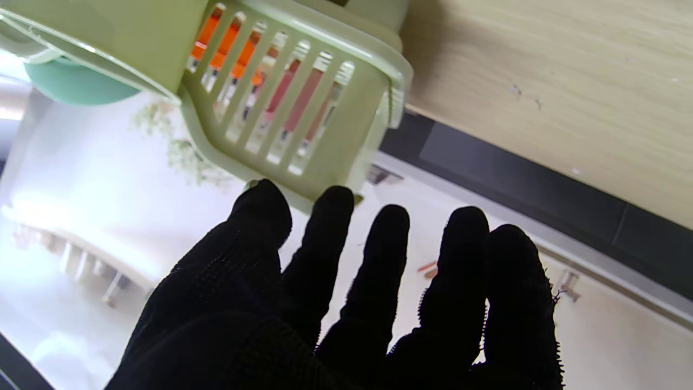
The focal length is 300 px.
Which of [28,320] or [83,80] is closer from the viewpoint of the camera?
[83,80]

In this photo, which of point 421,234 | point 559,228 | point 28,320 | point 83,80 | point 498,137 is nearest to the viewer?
point 83,80

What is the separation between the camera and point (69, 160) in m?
0.84

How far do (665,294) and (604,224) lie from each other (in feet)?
0.52

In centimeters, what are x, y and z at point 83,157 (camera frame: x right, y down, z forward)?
(-72.1, -12.2, 83.4)

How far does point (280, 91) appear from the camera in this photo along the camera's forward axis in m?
0.24

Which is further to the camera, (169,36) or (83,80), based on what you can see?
(83,80)

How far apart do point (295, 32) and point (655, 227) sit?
665 mm

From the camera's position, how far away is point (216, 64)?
24.8 cm

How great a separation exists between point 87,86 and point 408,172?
555 mm

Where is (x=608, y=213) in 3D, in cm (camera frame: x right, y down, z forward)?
(47.9, 2.3, 51.6)

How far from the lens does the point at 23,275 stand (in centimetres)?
91.2

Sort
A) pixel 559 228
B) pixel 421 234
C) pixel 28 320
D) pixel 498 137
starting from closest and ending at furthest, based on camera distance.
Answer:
pixel 498 137 → pixel 559 228 → pixel 421 234 → pixel 28 320

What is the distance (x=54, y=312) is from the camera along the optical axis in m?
0.89

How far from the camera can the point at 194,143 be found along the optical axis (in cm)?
23.9

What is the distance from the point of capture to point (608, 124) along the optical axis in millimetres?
274

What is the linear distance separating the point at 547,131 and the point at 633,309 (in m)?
0.42

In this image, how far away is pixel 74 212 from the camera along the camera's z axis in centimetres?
85.7

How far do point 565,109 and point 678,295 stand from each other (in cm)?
49.9

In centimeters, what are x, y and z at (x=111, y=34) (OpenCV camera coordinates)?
(-14.5, -10.6, 18.8)

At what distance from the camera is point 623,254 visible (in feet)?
1.70

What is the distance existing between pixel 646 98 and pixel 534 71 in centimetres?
7.8

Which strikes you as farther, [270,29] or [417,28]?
[417,28]
